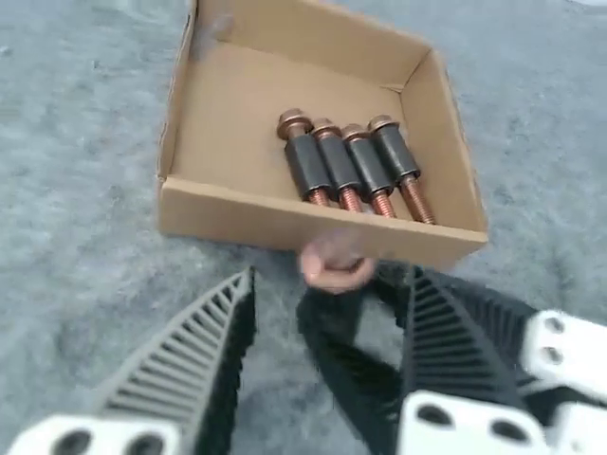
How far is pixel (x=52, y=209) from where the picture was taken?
about 180 millimeters

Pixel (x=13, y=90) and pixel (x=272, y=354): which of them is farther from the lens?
pixel (x=13, y=90)

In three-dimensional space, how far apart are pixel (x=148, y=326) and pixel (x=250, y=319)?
about 63 millimeters

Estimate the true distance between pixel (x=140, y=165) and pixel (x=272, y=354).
about 107 millimeters

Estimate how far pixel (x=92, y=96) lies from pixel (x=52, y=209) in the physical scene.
about 67 millimeters

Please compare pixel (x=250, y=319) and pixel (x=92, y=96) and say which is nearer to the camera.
pixel (x=250, y=319)

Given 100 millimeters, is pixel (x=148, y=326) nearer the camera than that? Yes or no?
no

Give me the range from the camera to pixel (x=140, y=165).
about 202 millimeters

